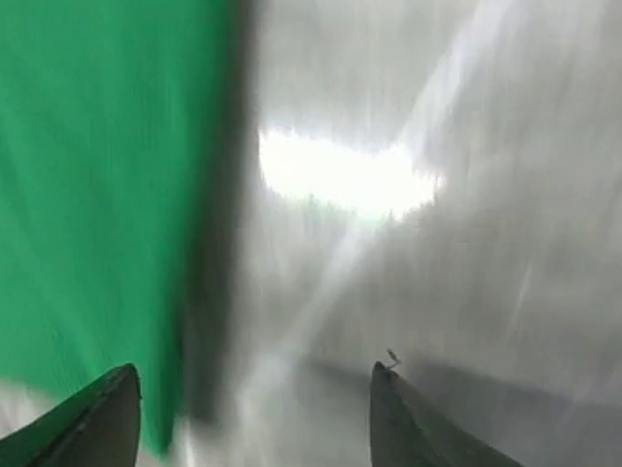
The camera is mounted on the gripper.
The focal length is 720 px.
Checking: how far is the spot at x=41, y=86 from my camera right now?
158 mm
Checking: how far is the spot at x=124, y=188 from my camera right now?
157 mm
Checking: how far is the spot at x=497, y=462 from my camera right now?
93 mm
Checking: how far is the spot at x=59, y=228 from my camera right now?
165 mm
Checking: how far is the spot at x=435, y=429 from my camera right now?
105 mm
